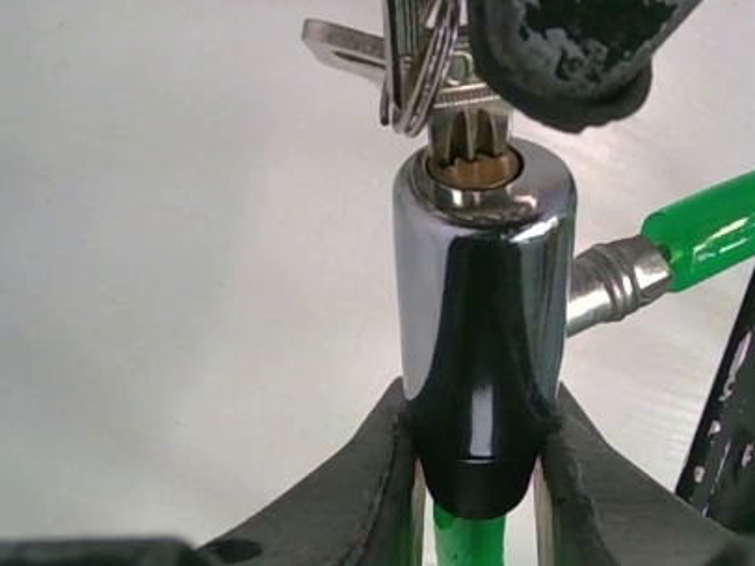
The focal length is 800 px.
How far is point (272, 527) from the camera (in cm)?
8.0
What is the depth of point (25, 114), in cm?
21.1
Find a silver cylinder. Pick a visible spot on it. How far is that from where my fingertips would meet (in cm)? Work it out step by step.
Where the fingertips would meet: at (482, 392), depth ~ 14.9 cm
Silver cylinder: at (484, 239), depth ~ 8.8 cm
Ahead = object depth - fingertip depth = 8.8 - 14.9 = -6.1 cm
Right of the fingertips ~ 0.1 cm
Down from the fingertips ~ -2.4 cm
Total distance = sqrt(ahead**2 + right**2 + down**2) = sqrt((-6.1)**2 + 0.1**2 + (-2.4)**2) = 6.6 cm
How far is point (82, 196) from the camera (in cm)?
21.7
